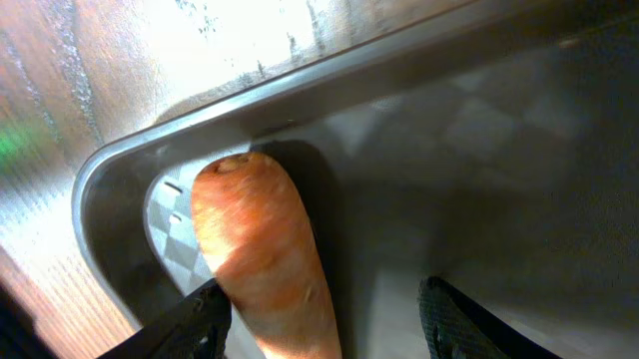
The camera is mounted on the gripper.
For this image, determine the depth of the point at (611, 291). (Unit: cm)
8.5 centimeters from the camera.
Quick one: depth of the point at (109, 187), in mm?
102 millimeters.
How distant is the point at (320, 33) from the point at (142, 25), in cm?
Around 5.0 centimeters.
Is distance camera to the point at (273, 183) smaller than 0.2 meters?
yes
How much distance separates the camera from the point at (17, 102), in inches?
I'd estimate 4.4 inches.
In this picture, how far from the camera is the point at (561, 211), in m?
It's 0.078 meters away.
